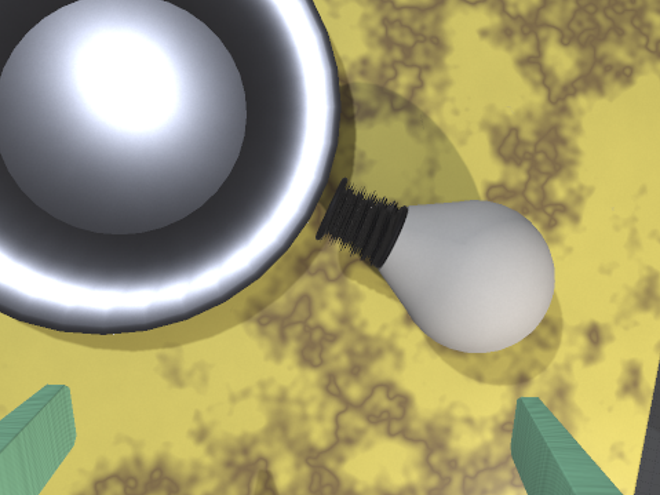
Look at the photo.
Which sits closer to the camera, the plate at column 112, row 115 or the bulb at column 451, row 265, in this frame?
The bulb
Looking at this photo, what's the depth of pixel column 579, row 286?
222 millimetres
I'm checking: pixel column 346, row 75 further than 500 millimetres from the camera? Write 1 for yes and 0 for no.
0
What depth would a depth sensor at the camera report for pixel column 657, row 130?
228 millimetres
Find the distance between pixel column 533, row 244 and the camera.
172 millimetres
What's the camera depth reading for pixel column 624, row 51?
230 millimetres
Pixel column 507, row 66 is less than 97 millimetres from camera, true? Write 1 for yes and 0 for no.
0
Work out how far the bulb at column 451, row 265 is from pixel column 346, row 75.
101 millimetres
